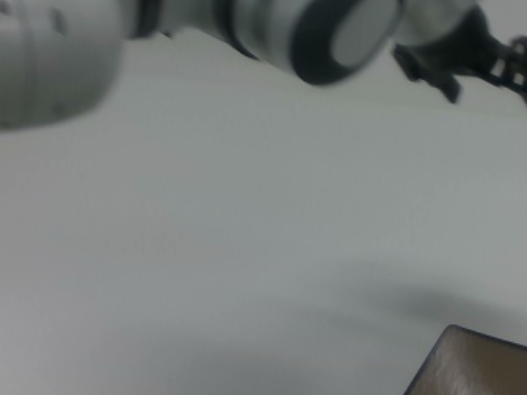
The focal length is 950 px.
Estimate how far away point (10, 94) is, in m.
0.554
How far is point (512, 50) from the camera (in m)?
0.852
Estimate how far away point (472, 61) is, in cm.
88.0
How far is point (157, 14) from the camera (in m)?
0.742
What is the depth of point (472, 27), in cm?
83.4
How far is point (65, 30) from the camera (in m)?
0.560
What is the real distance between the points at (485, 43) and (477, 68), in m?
0.034
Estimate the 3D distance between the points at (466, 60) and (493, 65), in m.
0.035
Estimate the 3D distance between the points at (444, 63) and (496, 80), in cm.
6.4
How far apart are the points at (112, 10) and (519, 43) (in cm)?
40.5
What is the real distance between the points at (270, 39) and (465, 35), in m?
0.197
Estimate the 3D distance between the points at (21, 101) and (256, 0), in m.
0.230
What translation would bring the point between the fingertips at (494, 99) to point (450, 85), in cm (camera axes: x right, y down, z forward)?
-4.2, -1.5, 1.3
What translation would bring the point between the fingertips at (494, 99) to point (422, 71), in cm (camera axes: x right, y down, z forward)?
-7.3, -2.8, -0.3
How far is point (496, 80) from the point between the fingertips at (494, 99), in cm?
8.0
